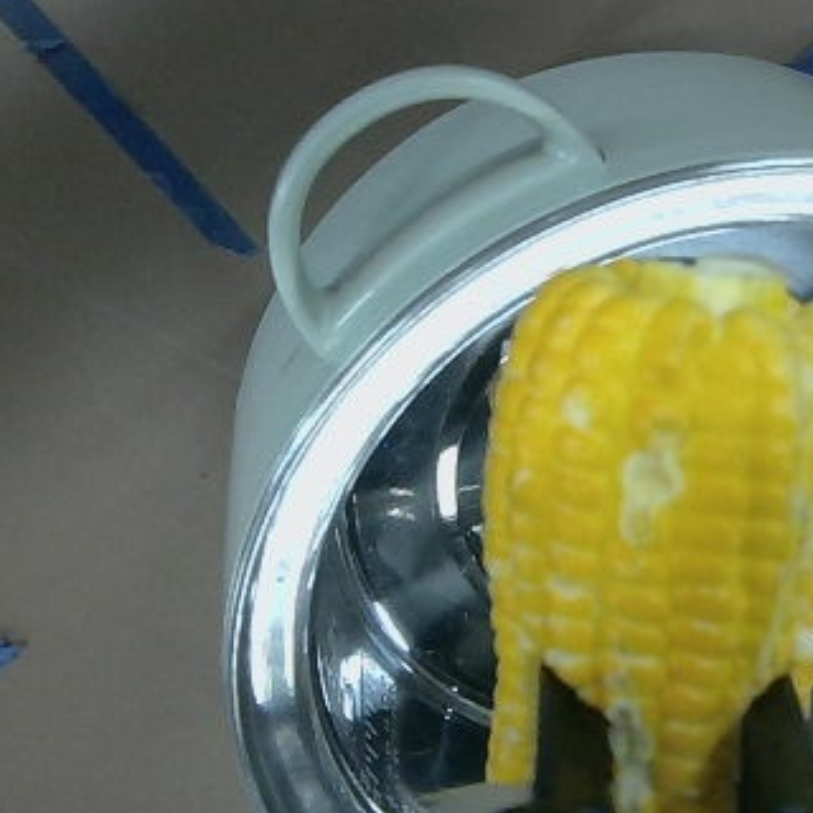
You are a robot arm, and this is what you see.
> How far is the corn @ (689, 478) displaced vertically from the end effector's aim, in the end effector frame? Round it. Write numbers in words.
four centimetres up
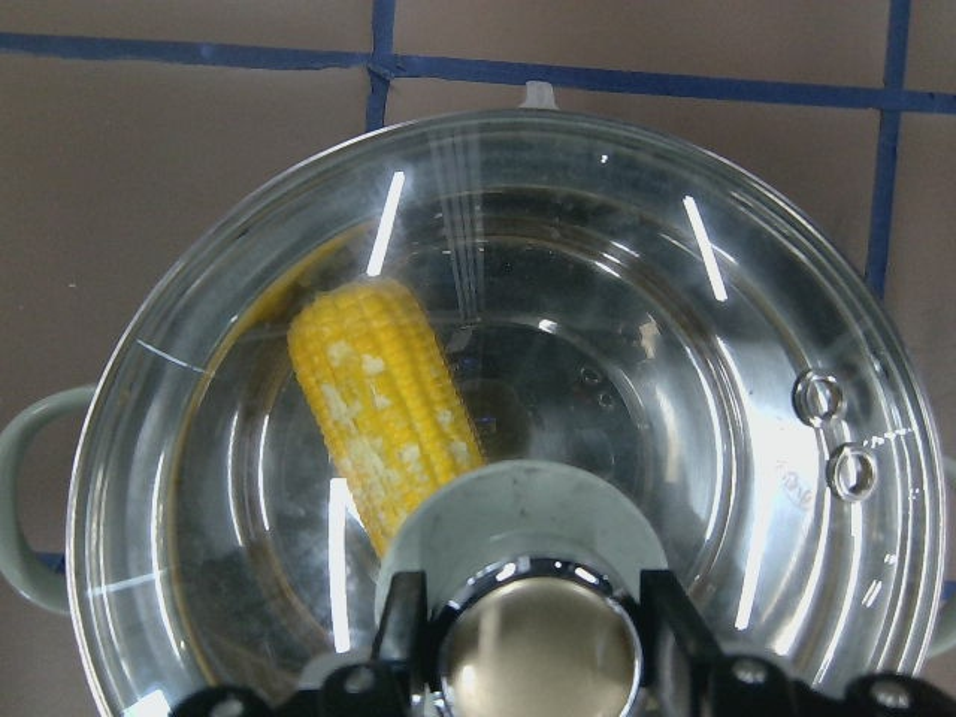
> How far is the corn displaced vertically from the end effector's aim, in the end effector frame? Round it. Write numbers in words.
four centimetres up
